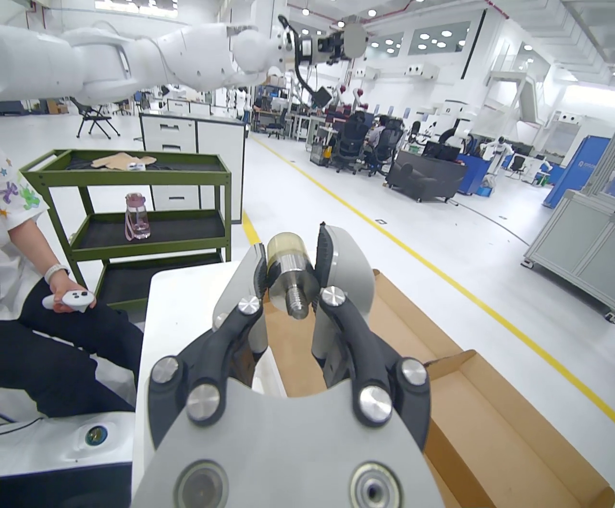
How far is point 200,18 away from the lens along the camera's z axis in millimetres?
5164

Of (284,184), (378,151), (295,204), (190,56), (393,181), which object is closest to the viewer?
(190,56)

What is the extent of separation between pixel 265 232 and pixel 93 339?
154.8 centimetres

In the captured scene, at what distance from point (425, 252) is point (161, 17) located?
750.1 cm

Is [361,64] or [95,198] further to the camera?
[361,64]

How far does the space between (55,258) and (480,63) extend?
691.1 centimetres

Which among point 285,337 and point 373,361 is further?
point 285,337

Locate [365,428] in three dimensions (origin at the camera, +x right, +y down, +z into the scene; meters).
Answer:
(0.016, 0.044, 0.053)

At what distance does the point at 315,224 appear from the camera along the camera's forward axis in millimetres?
2341

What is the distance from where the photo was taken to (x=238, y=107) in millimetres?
5085

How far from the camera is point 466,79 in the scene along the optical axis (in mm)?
4638

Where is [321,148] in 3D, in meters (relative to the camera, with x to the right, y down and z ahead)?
(0.386, -1.817, 4.407)

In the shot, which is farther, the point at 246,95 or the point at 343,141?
the point at 246,95

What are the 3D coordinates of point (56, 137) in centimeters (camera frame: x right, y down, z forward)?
(-378.5, -163.7, 328.9)

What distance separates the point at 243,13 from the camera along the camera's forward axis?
16.203 ft

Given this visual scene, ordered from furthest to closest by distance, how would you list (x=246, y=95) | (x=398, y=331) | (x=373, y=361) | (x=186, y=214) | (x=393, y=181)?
(x=246, y=95) → (x=393, y=181) → (x=186, y=214) → (x=398, y=331) → (x=373, y=361)

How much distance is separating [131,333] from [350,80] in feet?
24.079

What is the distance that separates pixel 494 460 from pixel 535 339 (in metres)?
1.612

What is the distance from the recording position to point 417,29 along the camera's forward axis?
528.7 cm

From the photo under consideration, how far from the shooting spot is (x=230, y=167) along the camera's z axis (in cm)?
187.1

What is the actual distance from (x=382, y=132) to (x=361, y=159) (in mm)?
593

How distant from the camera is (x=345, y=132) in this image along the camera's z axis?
3937 mm

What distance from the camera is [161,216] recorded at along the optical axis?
1.226 meters
